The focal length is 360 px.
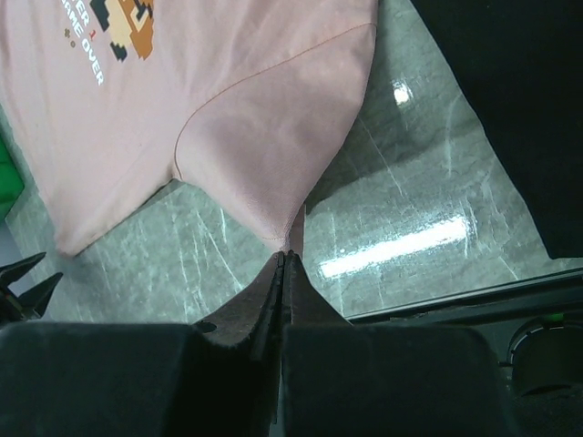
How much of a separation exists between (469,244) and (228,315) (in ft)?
0.659

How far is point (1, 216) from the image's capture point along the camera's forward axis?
0.699m

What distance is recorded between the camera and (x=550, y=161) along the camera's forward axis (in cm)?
18.9

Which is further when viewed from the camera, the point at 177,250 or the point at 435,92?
the point at 177,250

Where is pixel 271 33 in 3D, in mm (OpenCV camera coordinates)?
(-20, -136, 265)

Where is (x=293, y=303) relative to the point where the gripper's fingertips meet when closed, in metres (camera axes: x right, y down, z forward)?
(0.004, 0.004, -0.058)

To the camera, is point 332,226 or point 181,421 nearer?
point 181,421

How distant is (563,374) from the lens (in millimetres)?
164

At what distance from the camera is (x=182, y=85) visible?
0.340 m

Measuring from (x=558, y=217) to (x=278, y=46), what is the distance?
21.3cm

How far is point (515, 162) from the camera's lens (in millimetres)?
200

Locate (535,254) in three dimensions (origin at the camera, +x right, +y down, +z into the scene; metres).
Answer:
(0.144, 0.023, 0.216)

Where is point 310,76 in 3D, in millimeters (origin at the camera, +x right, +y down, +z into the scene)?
(8, -97, 247)

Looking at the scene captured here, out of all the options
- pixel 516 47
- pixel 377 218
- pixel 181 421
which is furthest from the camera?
pixel 377 218

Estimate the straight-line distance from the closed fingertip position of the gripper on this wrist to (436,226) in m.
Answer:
0.139

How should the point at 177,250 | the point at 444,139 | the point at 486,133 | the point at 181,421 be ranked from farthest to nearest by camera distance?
the point at 177,250
the point at 444,139
the point at 486,133
the point at 181,421

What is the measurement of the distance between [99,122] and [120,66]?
88 millimetres

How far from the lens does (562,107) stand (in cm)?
17.9

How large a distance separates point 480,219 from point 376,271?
8.7 centimetres

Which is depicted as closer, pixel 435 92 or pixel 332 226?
pixel 435 92

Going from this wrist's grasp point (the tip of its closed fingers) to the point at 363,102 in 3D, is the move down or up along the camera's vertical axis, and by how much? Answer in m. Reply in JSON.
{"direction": "up", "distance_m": 0.095}

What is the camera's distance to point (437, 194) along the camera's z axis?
0.239 m

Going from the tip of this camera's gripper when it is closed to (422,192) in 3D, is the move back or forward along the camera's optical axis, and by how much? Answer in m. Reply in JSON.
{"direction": "forward", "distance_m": 0.095}

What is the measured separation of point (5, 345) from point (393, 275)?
0.263 m

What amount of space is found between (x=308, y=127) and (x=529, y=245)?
0.157 metres

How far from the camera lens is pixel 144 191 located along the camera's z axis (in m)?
0.423

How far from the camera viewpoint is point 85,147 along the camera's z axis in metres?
0.473
